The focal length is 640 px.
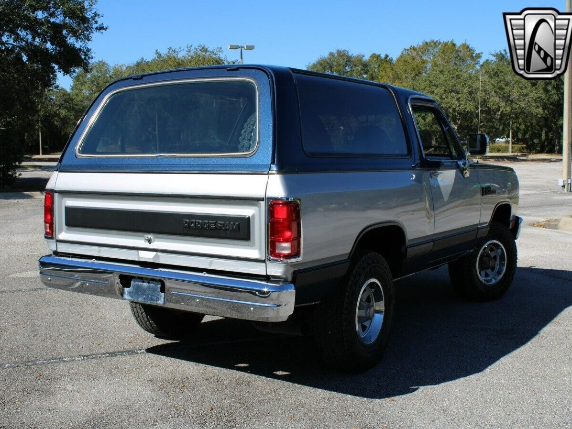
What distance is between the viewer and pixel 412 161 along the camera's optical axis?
5.29m

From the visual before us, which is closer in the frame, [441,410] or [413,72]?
[441,410]

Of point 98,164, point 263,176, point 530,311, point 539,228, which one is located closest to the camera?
point 263,176

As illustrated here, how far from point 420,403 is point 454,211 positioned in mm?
2272

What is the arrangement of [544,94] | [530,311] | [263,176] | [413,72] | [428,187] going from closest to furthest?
1. [263,176]
2. [428,187]
3. [530,311]
4. [544,94]
5. [413,72]

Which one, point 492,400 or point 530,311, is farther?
point 530,311

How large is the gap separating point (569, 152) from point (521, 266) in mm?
12569

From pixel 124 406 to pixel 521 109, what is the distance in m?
49.8

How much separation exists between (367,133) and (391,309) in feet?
4.49

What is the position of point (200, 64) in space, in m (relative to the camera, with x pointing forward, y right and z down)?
(46.03, -6.22, -10.89)

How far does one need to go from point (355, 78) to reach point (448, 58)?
225 feet

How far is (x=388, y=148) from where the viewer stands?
513cm

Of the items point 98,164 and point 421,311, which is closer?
point 98,164

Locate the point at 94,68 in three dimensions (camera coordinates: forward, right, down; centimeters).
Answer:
(6512, -1964, -1496)

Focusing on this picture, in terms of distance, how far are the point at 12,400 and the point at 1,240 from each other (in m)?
7.41

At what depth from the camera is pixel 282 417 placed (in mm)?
3848

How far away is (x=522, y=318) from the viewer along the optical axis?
6.12 meters

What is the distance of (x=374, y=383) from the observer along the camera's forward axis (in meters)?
4.43

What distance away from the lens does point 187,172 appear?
163 inches

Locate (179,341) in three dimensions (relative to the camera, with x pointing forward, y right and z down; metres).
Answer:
(5.42, -0.91, 1.09)

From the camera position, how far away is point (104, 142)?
15.8 feet

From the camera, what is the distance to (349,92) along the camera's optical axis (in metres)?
4.94

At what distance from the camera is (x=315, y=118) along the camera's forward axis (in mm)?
4379
